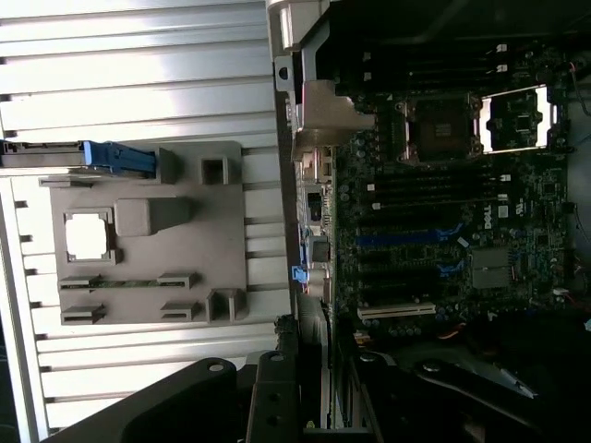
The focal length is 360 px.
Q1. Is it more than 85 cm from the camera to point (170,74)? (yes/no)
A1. No

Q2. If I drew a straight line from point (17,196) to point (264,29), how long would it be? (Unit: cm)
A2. Approx. 34.1 cm

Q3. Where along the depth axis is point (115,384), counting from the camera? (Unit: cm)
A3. Approx. 44.0 cm

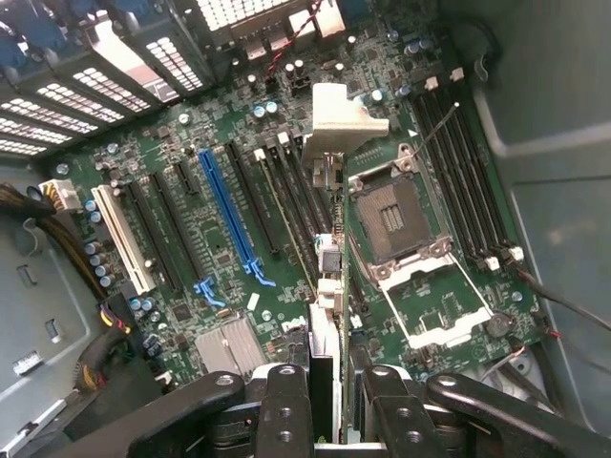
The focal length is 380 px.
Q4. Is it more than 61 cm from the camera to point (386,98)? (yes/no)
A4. No

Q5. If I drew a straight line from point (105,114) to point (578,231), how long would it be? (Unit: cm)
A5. Approx. 32.0 cm

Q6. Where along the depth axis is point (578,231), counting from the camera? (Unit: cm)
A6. Approx. 23.8 cm

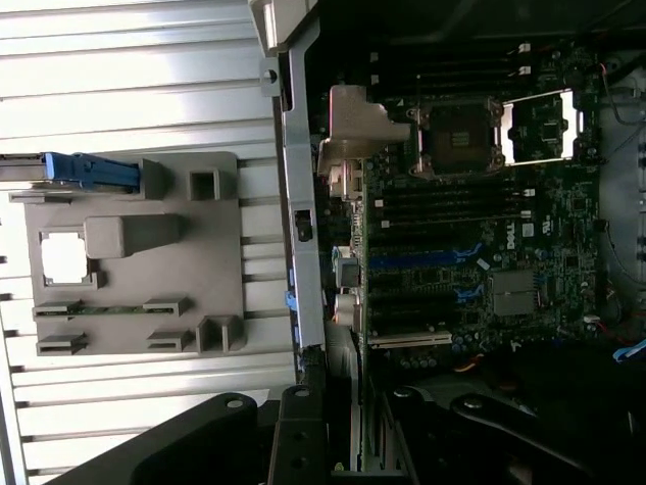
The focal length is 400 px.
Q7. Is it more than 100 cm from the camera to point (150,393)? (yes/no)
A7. No

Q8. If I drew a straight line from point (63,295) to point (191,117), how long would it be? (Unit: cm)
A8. Approx. 22.6 cm

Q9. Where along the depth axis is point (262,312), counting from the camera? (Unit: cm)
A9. Approx. 42.8 cm

